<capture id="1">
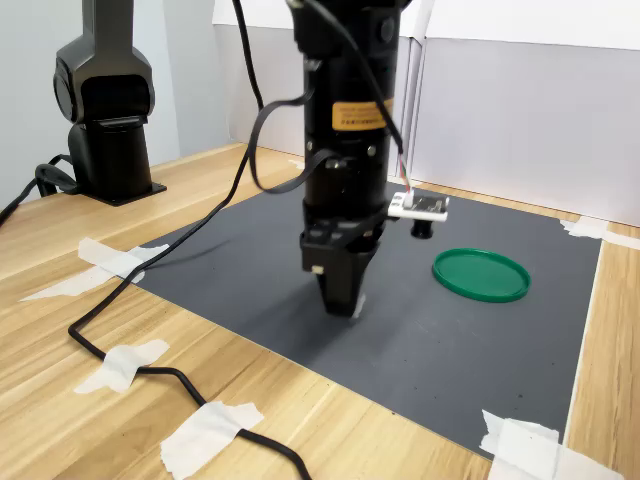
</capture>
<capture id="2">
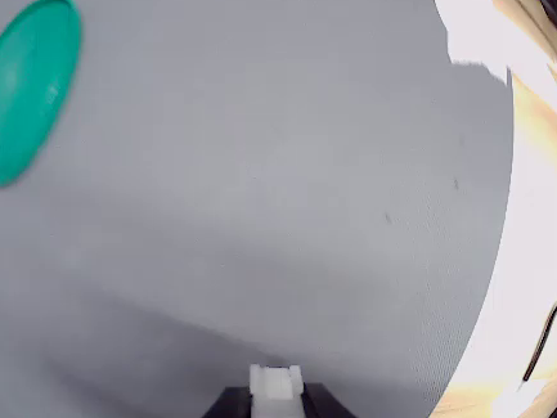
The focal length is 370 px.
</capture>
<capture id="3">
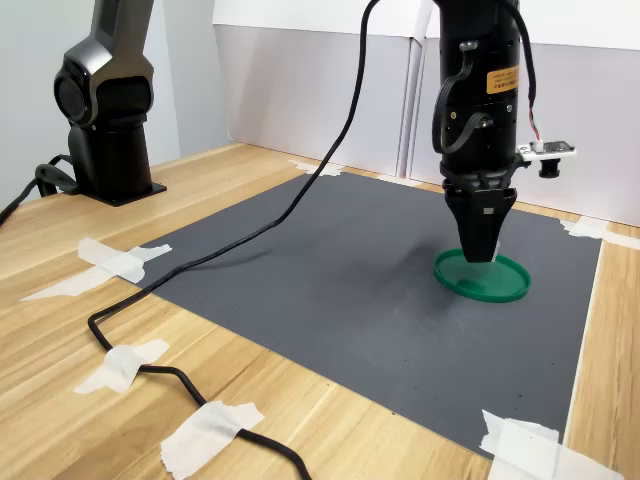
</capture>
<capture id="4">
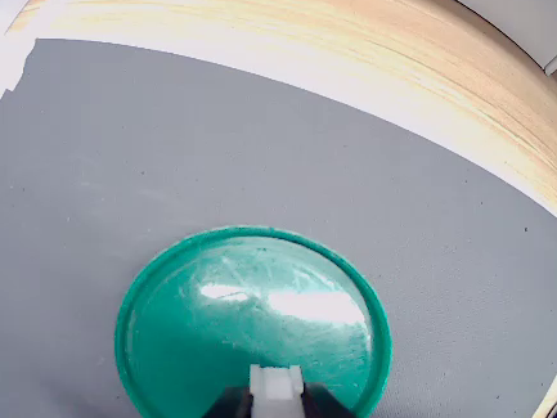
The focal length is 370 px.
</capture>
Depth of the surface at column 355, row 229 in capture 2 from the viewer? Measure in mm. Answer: ~99mm
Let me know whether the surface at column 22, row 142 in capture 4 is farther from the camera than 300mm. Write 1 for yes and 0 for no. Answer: 0
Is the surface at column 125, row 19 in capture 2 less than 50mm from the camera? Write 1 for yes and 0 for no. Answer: 0
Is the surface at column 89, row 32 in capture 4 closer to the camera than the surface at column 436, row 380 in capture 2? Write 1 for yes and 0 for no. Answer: 0
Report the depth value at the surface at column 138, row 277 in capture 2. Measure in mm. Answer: ~99mm
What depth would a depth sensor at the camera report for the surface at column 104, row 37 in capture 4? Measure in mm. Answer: ~123mm
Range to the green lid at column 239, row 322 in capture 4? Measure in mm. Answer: ~102mm
